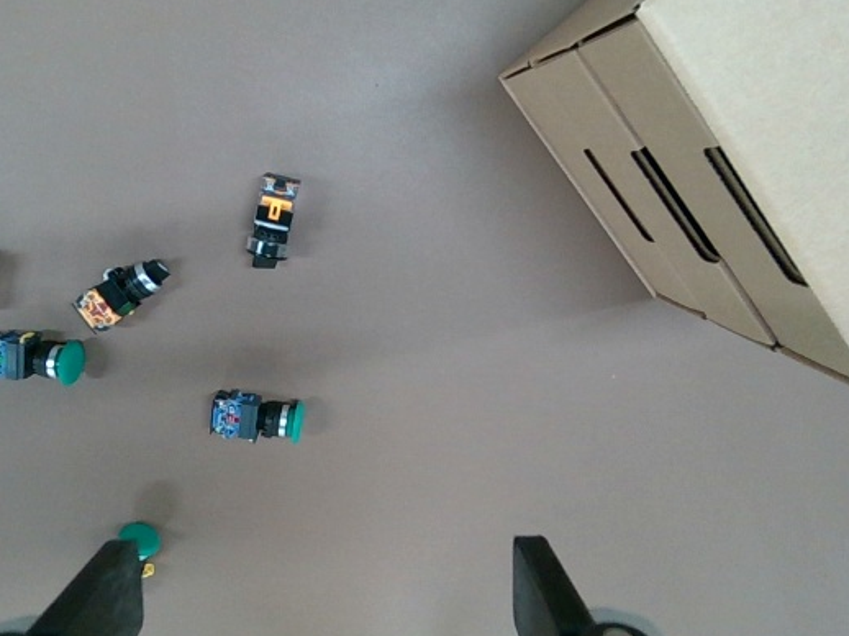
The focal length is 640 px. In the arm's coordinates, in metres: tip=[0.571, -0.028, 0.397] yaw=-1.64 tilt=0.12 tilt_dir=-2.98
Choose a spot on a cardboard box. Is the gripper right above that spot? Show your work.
Cardboard box: pixel (710, 100)
Where the gripper would land: (339, 278)
Error right in the picture ≈ 0.173 m
Error up in the picture ≈ 0.123 m
Picture right, in the arm's axes = (cos(yaw), sin(yaw)) = (cos(-1.64), sin(-1.64)) = (-0.069, -0.998)
Picture up, in the arm's axes = (-sin(yaw), cos(yaw)) = (0.998, -0.069)
Move = error right × picture right + error up × picture up = 0.173 × (-0.069, -0.998) + 0.123 × (0.998, -0.069) = (0.111, -0.181) m
Target = tip + move = (0.571, -0.028) + (0.111, -0.181) = (0.682, -0.209) m
Length of the move = √(0.111² + (-0.181)²) = 0.212 m
Lined up (within 0.02 m)? 0.212 ≥ 0.02, so no
